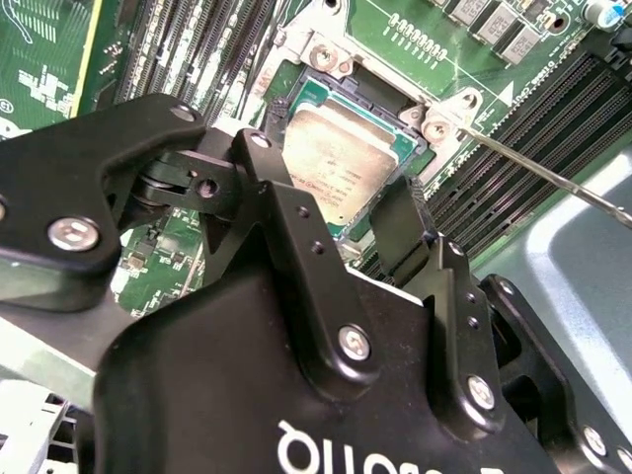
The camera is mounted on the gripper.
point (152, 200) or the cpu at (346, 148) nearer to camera Point (152, 200).
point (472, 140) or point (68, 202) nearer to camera Point (68, 202).
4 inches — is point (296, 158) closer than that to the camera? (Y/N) N.
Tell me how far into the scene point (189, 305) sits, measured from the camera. 2.6 inches.
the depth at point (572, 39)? 4.7 inches.
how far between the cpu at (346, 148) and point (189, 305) 3.5 inches.
